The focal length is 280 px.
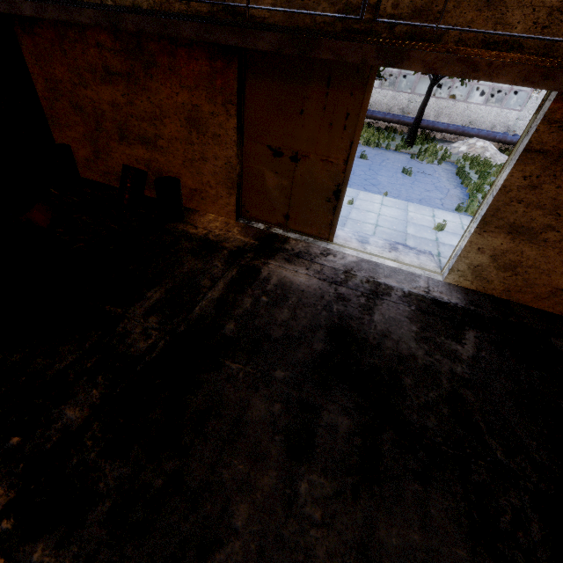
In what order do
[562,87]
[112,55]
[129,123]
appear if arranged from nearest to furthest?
[562,87] < [112,55] < [129,123]

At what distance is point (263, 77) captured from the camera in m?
5.97

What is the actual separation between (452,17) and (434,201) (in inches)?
343

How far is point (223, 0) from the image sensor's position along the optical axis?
5227mm

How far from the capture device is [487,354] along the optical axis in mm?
5113

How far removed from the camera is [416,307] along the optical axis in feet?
19.4

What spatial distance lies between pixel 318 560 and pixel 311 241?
20.1 ft

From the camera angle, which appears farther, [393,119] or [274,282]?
[393,119]

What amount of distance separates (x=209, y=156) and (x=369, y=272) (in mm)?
4902

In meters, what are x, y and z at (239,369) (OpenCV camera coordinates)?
(-0.64, 1.35, 4.34)

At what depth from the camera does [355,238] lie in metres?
8.36

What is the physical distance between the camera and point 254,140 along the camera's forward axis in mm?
6781

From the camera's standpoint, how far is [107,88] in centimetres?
705

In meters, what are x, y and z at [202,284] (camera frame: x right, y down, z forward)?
(-1.60, 0.06, 5.74)

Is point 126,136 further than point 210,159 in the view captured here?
Yes

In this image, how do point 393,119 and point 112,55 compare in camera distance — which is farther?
point 393,119

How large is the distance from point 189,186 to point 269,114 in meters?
2.97

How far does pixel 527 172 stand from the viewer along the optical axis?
5.07 m

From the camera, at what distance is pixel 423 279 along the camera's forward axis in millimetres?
6746

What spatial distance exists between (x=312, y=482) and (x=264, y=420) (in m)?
0.90

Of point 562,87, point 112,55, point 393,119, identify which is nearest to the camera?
point 562,87

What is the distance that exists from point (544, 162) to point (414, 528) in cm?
600

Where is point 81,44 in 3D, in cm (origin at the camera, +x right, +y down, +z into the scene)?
(-473, -560, 665)
